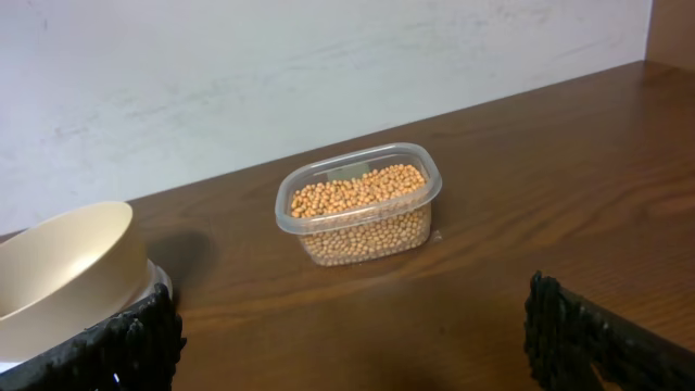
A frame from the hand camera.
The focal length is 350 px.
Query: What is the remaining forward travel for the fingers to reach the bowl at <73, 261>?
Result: Around 25 centimetres.
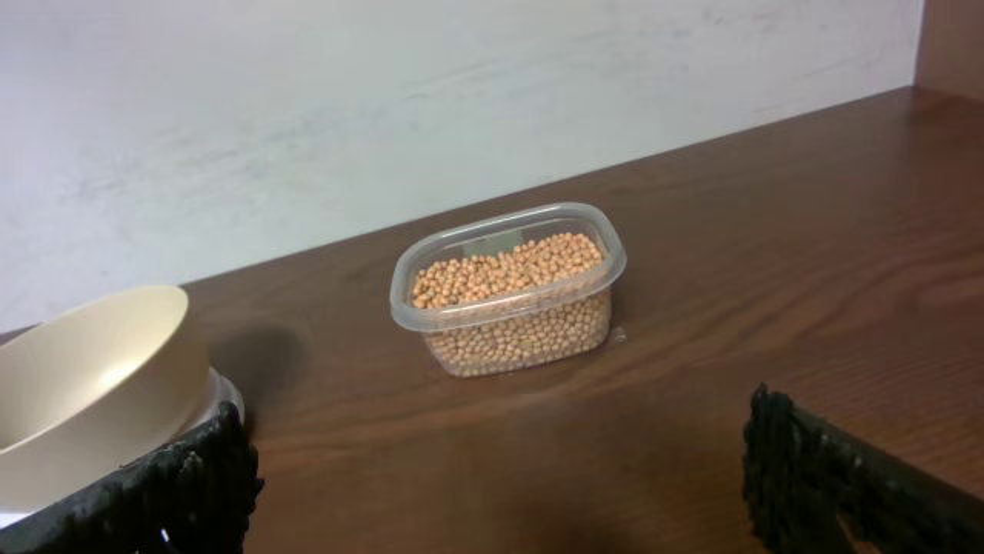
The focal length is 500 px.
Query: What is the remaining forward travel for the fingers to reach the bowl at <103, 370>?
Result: Around 25 centimetres.
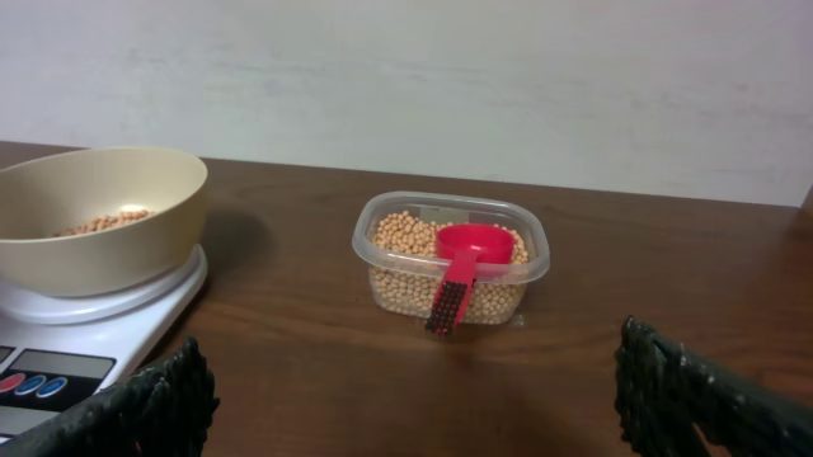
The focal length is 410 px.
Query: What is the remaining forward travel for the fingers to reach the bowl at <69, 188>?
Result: Around 27 centimetres.
